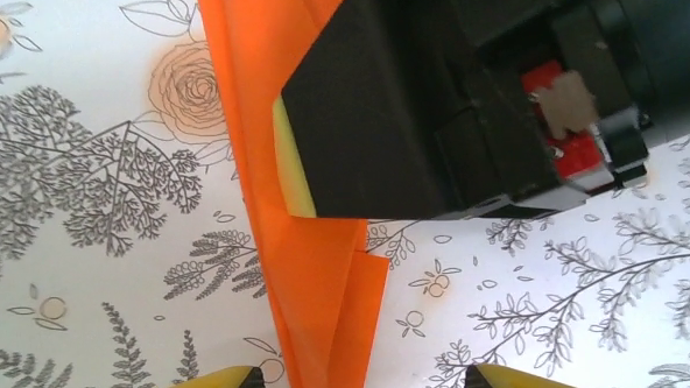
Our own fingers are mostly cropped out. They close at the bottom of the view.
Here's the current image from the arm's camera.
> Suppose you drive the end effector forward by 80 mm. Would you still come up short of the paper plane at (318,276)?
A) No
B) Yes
A) No
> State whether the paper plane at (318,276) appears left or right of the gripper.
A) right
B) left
B) left
